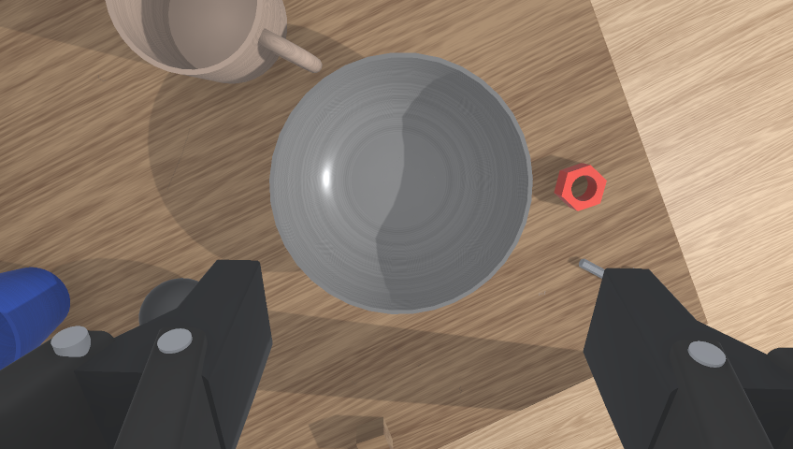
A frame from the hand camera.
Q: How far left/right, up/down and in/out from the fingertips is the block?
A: Looks like 3.1 cm left, 30.2 cm down and 19.8 cm forward.
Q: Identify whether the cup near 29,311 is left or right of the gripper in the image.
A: Left, I think.
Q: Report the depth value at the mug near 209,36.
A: Looks like 36.4 cm.
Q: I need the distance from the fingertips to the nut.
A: 33.8 cm, roughly.
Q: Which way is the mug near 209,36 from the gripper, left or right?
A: left
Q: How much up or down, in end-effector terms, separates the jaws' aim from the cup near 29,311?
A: It's 16.3 cm down.
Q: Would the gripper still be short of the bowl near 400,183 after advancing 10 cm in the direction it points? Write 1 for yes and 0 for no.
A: 1
